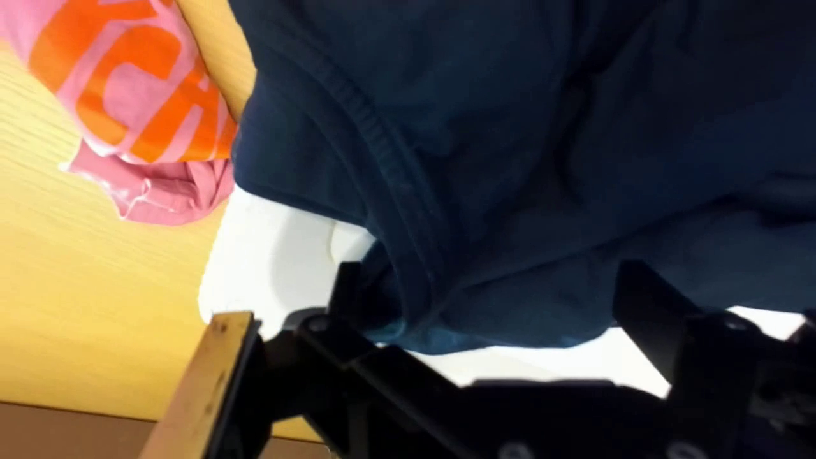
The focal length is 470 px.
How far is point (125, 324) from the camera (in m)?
0.398
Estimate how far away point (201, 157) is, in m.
0.284
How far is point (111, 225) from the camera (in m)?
0.358
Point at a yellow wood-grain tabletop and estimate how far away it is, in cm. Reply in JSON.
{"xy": [88, 305], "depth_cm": 38.8}
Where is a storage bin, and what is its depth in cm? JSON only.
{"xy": [267, 255], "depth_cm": 20.2}
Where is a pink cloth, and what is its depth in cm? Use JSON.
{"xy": [127, 121], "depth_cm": 25.7}
